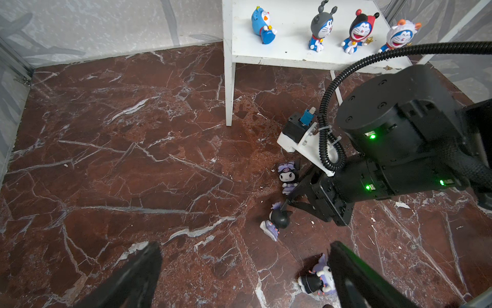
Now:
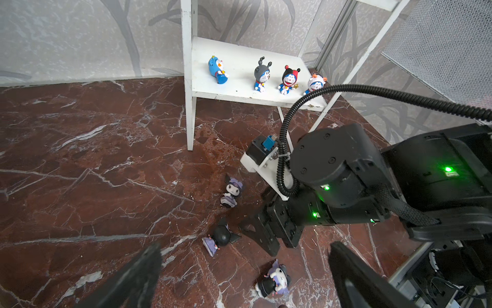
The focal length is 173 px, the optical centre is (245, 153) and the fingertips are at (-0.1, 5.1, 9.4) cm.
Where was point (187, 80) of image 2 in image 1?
[226, 42]
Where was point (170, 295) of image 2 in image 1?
[209, 274]
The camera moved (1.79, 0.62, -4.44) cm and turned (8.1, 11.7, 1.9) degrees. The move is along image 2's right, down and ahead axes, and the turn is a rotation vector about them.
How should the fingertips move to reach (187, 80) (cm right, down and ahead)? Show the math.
Match in image 1: (226, 42)
Lens distortion: small
Corrected for the turn = (226, 42) rotated by (-8.1, -11.7, -1.9) degrees = (189, 71)
Parallax in y = 71 - 80 = -9 px, too small to triangulate
Depth ≈ 28.0 cm
Right of the camera ≈ -9.4 cm
Down from the camera ≈ -11.0 cm
Offset = (right, down, depth) - fingertips = (-9.4, -11.0, 28.0) - (-0.1, 5.1, 9.4) = (-9.3, -16.1, 18.6) cm
Is that point where the fingertips would close? no
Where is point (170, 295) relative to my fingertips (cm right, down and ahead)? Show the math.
Match in image 1: (209, 274)
Lens distortion: small
Corrected for the turn = (209, 274) rotated by (-8.1, -11.7, -1.9) degrees = (168, 328)
Parallax in y = 328 - 295 = 33 px
Pixels from centre = 328 - 153 = 175 px
Depth = (focal length × move down - pixels from centre × move ahead) / parallax = (173 × 0.62 - 175 × (-4.44)) / 33 = (107.26 - (-777)) / 33 = 884.26 / 33 = 26.8 cm
Right of the camera ≈ -11.7 cm
Down from the camera ≈ 20.7 cm
Offset = (right, down, depth) - fingertips = (-11.7, 20.7, 26.8) - (-0.1, 5.1, 9.4) = (-11.6, 15.6, 17.4) cm
Is that point where the fingertips would close? no
